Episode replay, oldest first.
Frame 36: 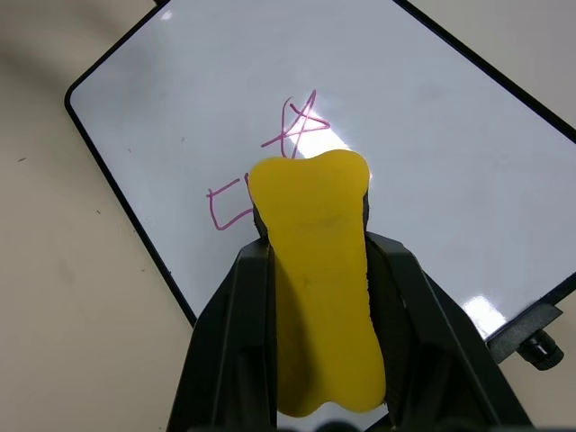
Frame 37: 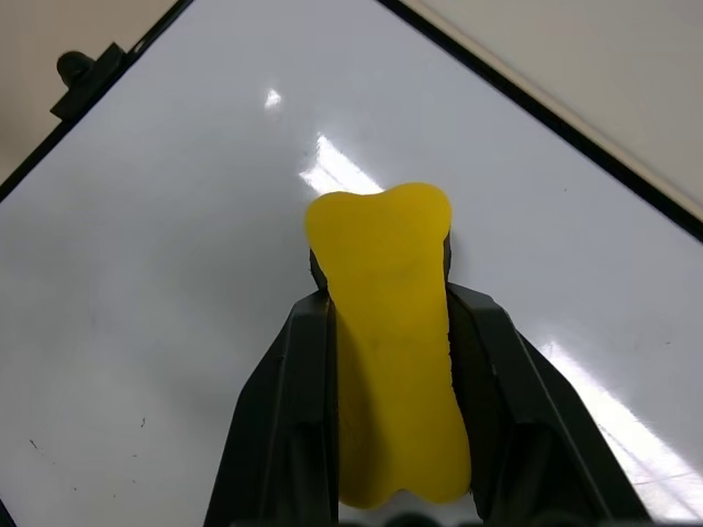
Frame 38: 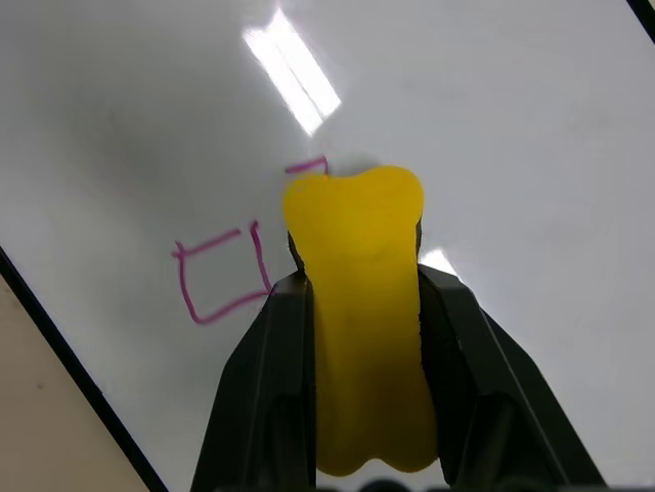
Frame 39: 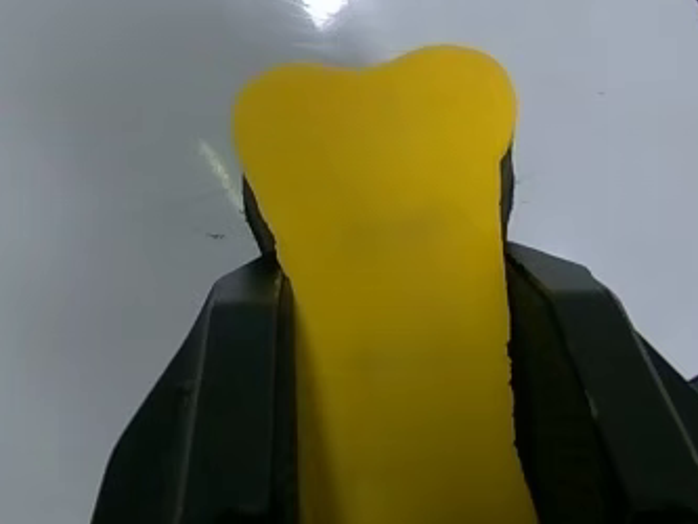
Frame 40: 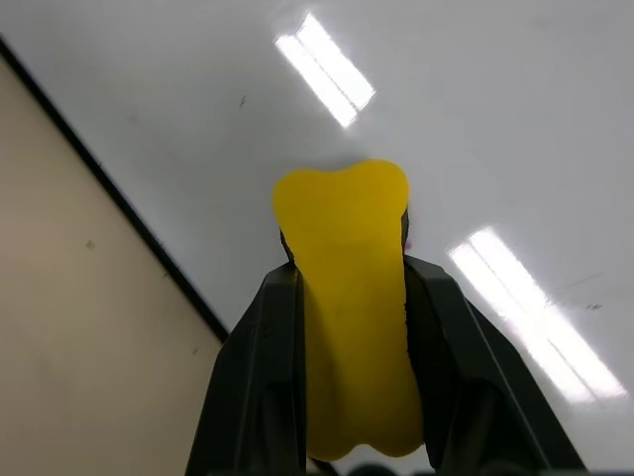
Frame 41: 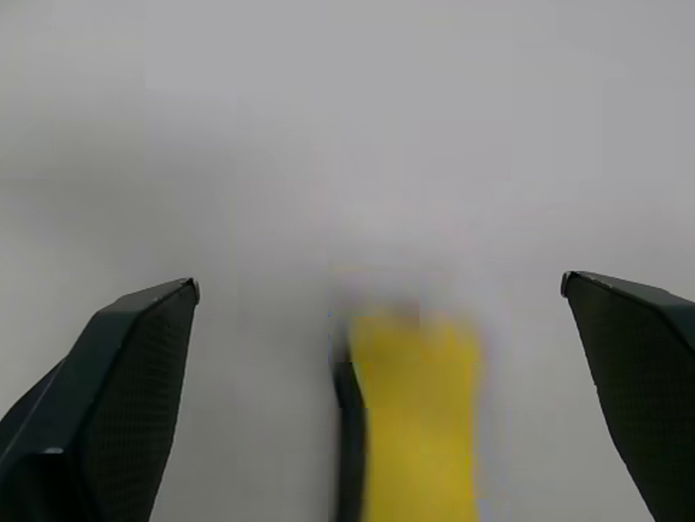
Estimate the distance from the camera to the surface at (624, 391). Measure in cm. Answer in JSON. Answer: {"answer_cm": 8.8}
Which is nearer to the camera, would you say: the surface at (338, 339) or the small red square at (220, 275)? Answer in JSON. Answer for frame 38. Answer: {"answer": "surface at (338, 339)"}
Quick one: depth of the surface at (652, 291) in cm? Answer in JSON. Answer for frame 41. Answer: {"answer_cm": 8.7}
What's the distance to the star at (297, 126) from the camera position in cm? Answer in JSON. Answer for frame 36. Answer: {"answer_cm": 18.8}
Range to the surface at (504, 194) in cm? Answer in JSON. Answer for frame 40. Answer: {"answer_cm": 10.3}
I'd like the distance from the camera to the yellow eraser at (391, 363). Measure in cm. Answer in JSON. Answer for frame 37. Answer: {"answer_cm": 8.2}
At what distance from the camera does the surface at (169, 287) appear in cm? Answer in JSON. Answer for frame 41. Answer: {"answer_cm": 9.9}
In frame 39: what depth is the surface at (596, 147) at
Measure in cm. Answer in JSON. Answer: {"answer_cm": 15.6}
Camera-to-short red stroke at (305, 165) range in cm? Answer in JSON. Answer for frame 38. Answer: {"answer_cm": 11.5}
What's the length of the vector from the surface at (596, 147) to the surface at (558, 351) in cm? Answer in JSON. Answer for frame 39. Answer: {"answer_cm": 9.0}
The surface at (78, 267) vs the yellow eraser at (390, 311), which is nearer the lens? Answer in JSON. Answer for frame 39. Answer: {"answer": "yellow eraser at (390, 311)"}
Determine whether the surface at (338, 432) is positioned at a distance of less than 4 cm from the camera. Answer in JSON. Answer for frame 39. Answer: {"answer": false}
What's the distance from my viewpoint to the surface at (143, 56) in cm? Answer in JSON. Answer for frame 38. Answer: {"answer_cm": 11.3}
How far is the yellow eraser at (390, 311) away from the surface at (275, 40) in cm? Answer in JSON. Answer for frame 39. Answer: {"answer_cm": 8.7}
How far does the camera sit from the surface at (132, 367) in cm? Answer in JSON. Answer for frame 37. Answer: {"answer_cm": 12.1}
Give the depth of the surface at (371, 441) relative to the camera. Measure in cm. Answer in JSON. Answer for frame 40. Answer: {"answer_cm": 7.8}
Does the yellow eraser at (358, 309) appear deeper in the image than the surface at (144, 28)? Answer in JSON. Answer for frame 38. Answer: {"answer": false}
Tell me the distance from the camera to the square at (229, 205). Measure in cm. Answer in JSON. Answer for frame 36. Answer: {"answer_cm": 18.9}
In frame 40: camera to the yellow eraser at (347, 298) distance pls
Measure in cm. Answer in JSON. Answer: {"answer_cm": 8.2}
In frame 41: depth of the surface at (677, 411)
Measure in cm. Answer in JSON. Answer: {"answer_cm": 7.5}
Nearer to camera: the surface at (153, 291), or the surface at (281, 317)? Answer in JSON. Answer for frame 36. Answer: {"answer": "surface at (281, 317)"}
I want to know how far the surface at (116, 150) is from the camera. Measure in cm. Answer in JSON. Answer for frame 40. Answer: {"answer_cm": 11.3}
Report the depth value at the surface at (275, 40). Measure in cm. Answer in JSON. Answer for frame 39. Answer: {"answer_cm": 15.4}
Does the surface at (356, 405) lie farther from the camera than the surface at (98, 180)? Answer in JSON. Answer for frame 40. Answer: {"answer": false}
